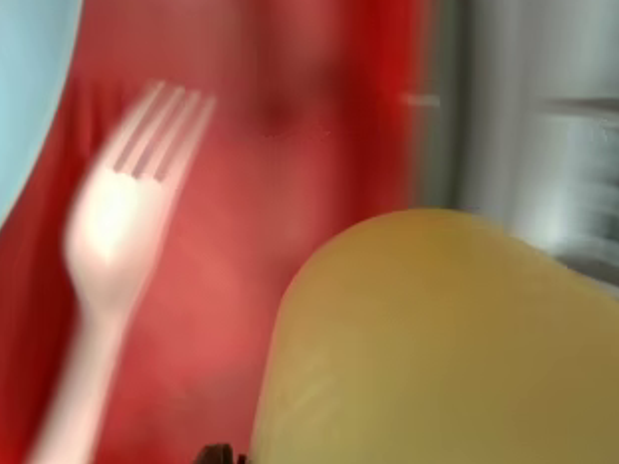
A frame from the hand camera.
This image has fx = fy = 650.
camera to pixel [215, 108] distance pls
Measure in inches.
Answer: 6.3in
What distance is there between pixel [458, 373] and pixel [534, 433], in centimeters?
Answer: 1.2cm
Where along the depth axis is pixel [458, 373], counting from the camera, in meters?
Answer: 0.074m
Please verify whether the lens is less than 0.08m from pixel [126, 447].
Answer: no
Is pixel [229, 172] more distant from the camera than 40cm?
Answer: no
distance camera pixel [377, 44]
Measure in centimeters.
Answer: 19.2cm
